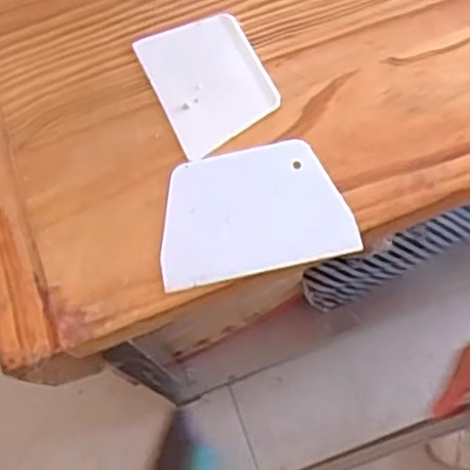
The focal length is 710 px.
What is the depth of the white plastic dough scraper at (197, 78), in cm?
62.7
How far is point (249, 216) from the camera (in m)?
0.569
